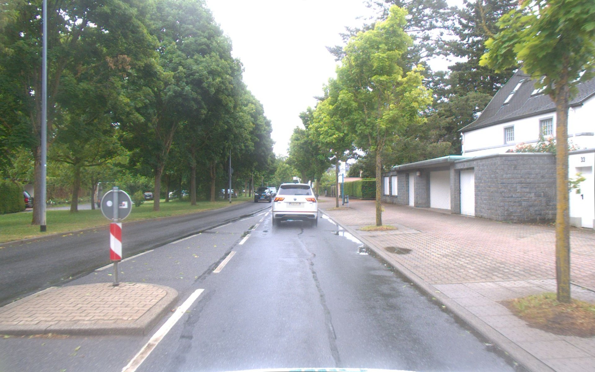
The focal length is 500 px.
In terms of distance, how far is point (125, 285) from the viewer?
23.2 feet

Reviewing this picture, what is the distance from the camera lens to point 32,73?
18.8m

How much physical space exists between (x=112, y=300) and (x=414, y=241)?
349 inches

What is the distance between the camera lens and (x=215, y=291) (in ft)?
23.3

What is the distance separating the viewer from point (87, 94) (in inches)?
722

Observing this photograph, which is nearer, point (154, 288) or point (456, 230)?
point (154, 288)

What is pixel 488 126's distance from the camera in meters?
34.8

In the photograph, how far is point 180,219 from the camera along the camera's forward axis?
72.9 feet

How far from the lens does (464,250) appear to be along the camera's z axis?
1123 centimetres

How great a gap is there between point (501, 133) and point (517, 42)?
1143 inches

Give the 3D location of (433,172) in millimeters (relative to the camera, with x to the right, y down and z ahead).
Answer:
(7801, -603, 29690)

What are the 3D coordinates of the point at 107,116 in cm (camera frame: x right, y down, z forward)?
(-883, -287, 2266)

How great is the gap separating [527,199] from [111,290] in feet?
52.0

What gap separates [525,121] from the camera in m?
30.6

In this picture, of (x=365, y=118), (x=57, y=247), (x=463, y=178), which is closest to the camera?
(x=57, y=247)

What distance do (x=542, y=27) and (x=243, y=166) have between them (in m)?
60.6

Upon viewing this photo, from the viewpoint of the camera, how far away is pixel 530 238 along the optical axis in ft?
42.1

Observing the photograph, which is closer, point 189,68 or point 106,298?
point 106,298

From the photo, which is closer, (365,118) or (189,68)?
(365,118)

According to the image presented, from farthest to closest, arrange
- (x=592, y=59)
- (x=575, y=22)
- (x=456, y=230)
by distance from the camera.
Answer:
(x=456, y=230) → (x=592, y=59) → (x=575, y=22)

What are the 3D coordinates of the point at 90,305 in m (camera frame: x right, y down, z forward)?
(-2.66, 1.47, 6.28)

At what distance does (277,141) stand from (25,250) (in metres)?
50.3

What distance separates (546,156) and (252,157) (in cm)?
4461
